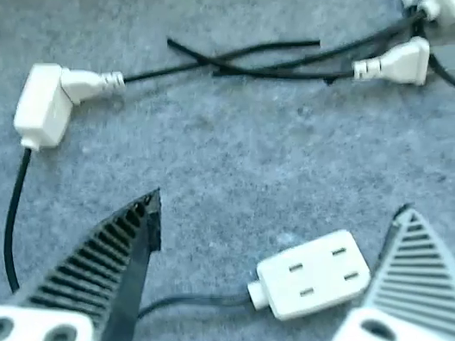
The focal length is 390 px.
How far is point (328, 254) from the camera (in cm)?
18.0
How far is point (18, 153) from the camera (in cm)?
24.6
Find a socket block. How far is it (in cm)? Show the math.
Location: (310, 272)
Opposite edges: (251, 299), (362, 258)
Span in the image = sqrt((362 - 251)^2 + (299 - 258)^2) = 118 px
Actual span ≈ 5.6 cm
Depth = focal length * actual span / span in the image = 390 * 5.6 / 118 = 18.5 cm
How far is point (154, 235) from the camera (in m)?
0.12
